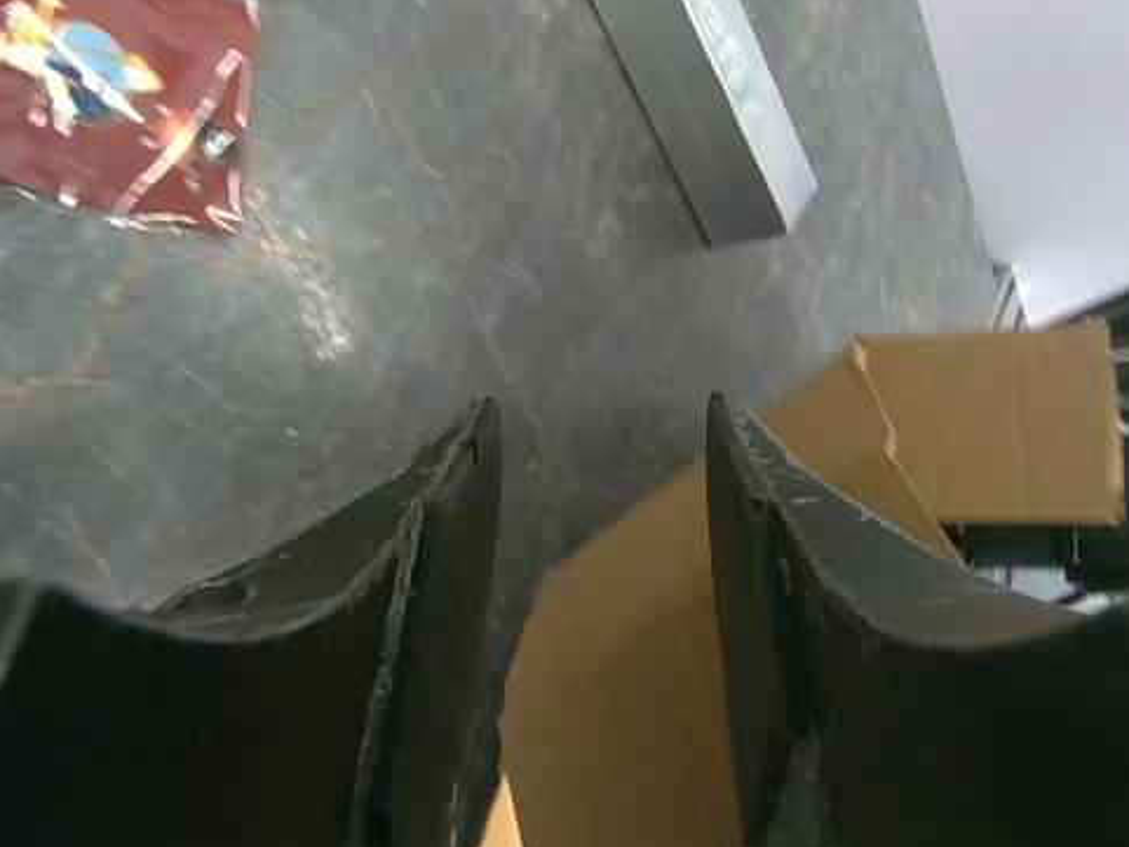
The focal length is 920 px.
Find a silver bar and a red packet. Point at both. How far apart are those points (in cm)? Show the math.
Silver bar: pixel (674, 26), depth: about 34.7 cm
Red packet: pixel (80, 52), depth: about 19.1 cm
Offset across the image: about 14.4 cm
Depth offset = 34.7 - 19.1 = 15.6 cm
Total distance = sqrt(offset across the image^2 + depth offset^2) = sqrt(14.4^2 + 15.6^2) = 21.2 cm
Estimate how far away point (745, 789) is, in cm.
10.2
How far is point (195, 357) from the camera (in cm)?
21.1
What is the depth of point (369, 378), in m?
0.249
